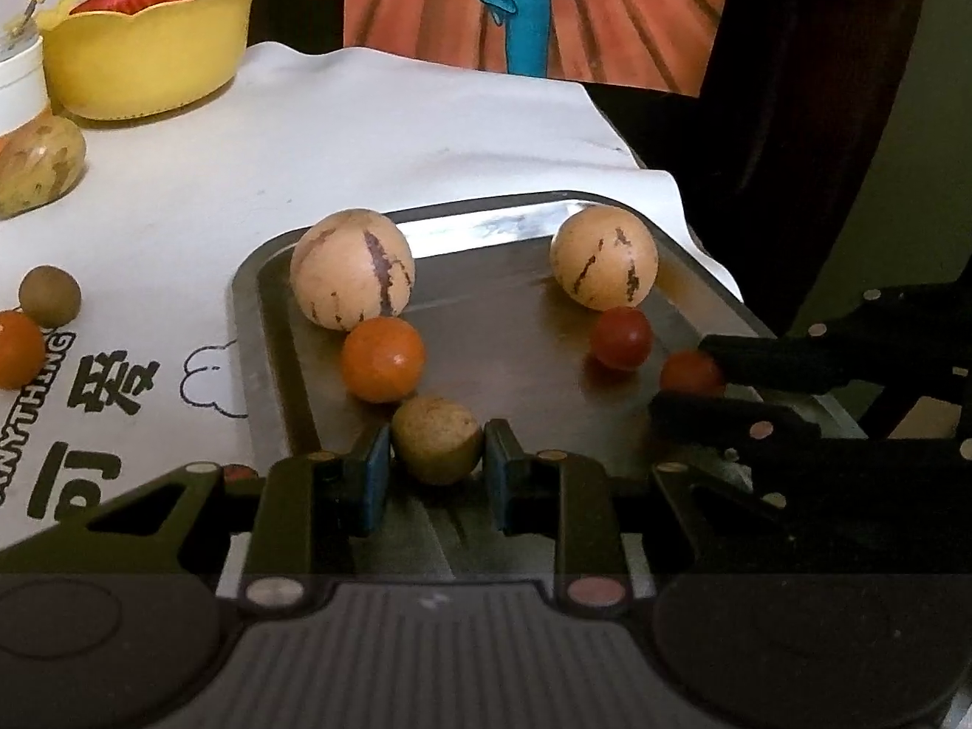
The metal tray is at a depth of 0.189 metres.
The striped melon is at a depth of 0.190 metres.
The dark red tomato near [689, 371] is at a depth of 0.173 metres.
The orange tomato near [382, 358] is at a depth of 0.175 metres.
The orange-red tomato near [9, 349] is at a depth of 0.163 metres.
The white cloth is at a depth of 0.361 metres.
The orange tomato near [382, 358] is approximately 0.029 metres in width.
When the small brown fruit and the mottled mango are compared by distance to the camera, the closer is the small brown fruit.
